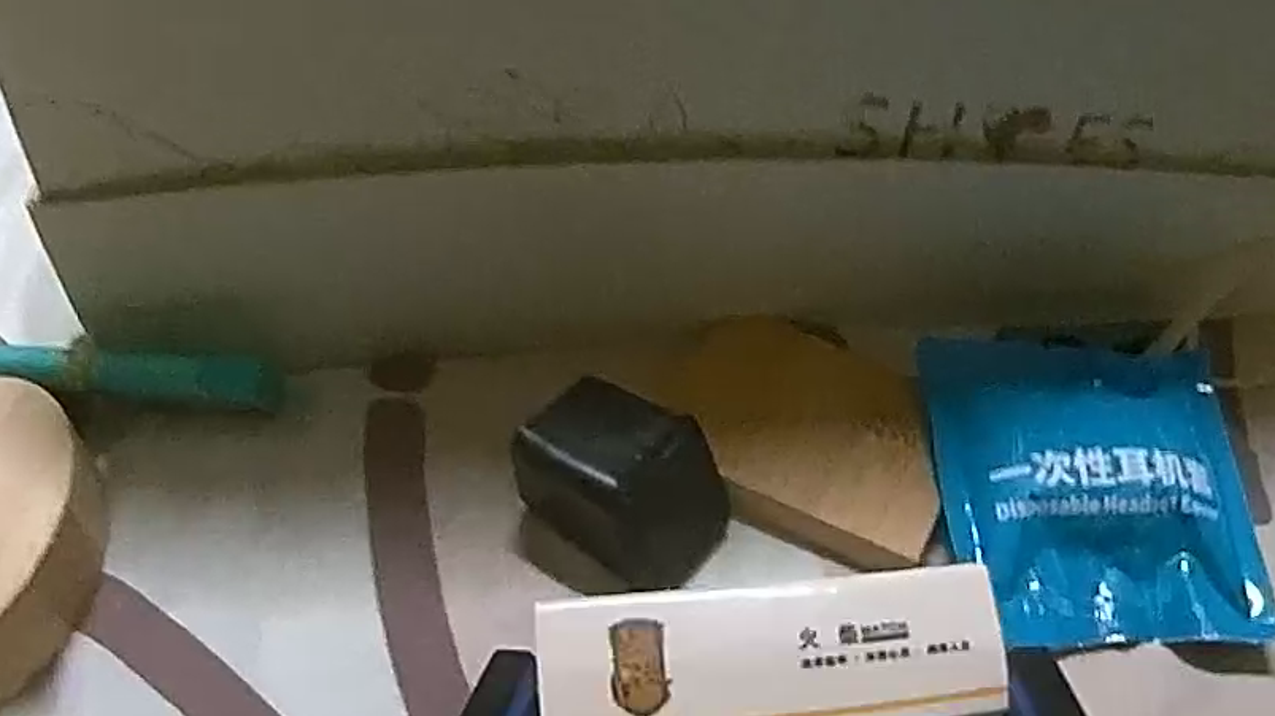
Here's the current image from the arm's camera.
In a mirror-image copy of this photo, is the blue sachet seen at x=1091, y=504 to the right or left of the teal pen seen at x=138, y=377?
Left
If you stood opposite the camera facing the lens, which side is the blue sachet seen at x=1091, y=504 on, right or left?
Left
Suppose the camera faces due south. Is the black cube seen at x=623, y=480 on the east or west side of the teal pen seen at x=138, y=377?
West
